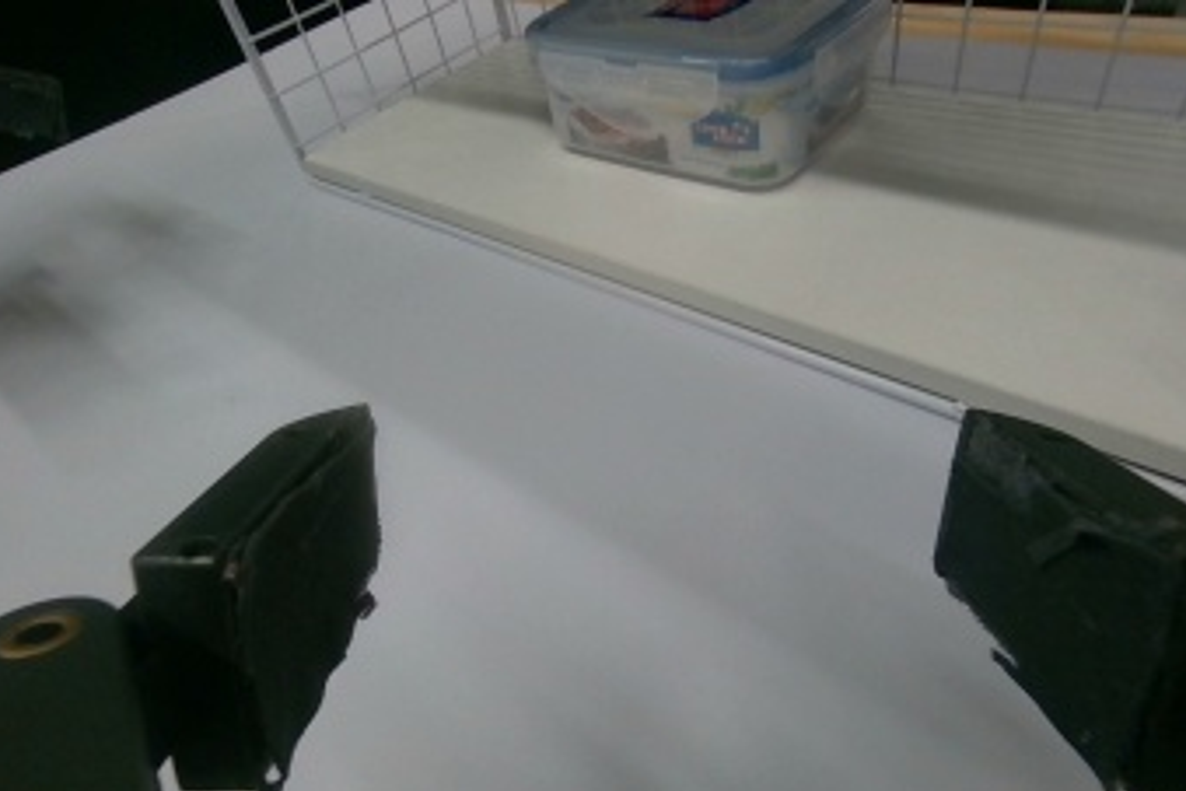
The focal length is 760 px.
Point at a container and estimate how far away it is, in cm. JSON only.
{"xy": [704, 89], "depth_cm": 25.5}
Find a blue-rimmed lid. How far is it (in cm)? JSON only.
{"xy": [746, 40], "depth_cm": 25.2}
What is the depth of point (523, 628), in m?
0.188
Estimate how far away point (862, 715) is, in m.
0.158
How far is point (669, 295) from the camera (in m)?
0.259
